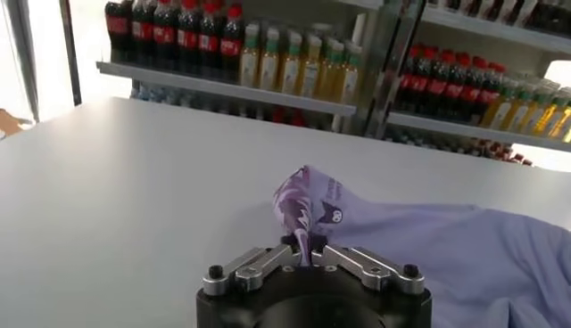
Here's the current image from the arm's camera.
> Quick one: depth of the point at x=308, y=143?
About 49.4 centimetres.
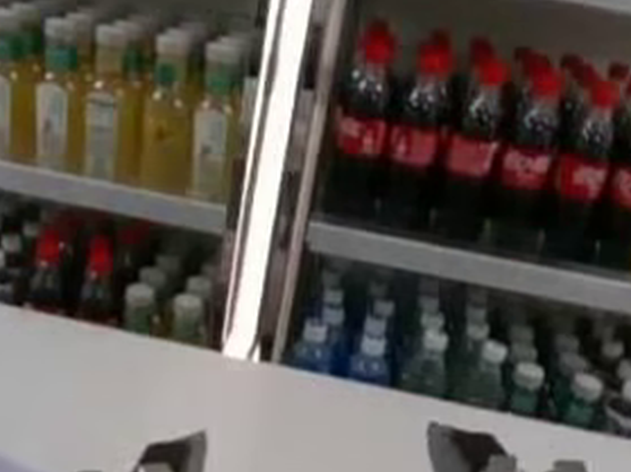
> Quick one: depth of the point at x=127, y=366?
About 43.0 centimetres.
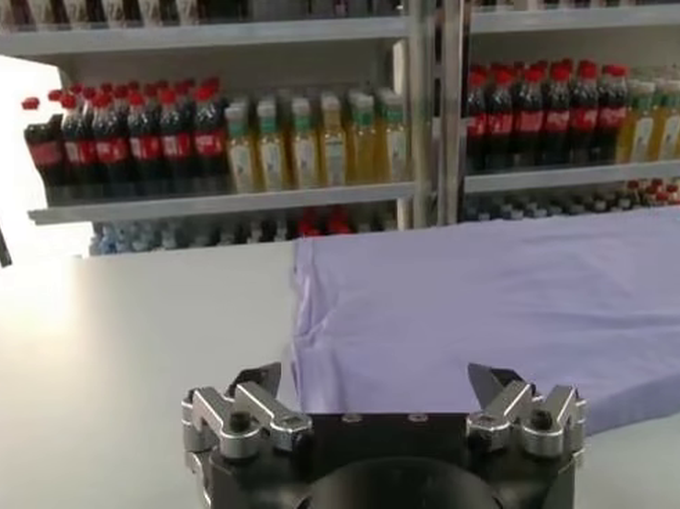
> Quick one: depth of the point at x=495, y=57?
About 134.5 centimetres.
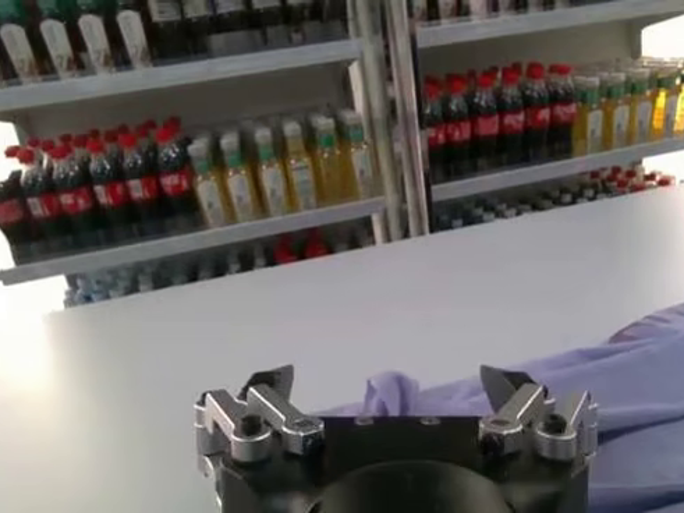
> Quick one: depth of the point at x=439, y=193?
About 112.8 centimetres.
